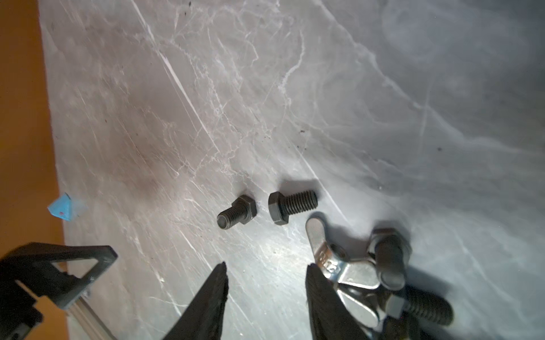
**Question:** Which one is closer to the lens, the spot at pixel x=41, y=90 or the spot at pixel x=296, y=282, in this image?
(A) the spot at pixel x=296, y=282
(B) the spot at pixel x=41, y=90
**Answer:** (A) the spot at pixel x=296, y=282

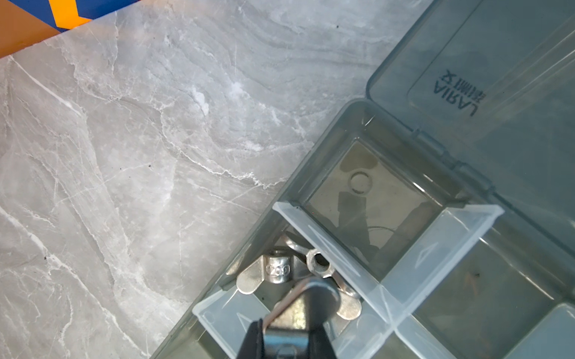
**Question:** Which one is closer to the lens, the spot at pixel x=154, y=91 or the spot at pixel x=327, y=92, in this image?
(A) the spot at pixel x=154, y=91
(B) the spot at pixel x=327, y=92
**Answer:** (B) the spot at pixel x=327, y=92

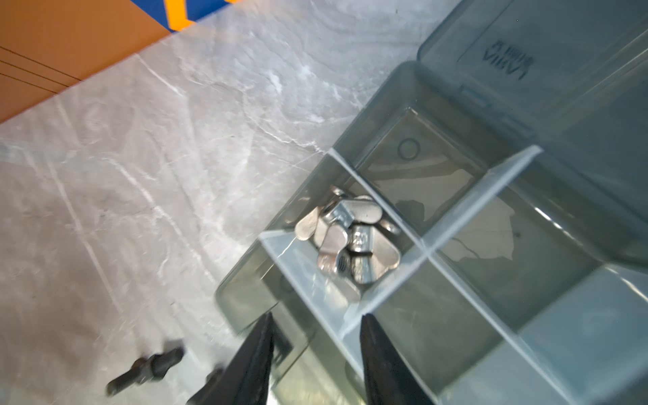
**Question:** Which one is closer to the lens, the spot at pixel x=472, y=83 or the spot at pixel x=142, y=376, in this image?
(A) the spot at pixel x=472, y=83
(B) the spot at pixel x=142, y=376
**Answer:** (A) the spot at pixel x=472, y=83

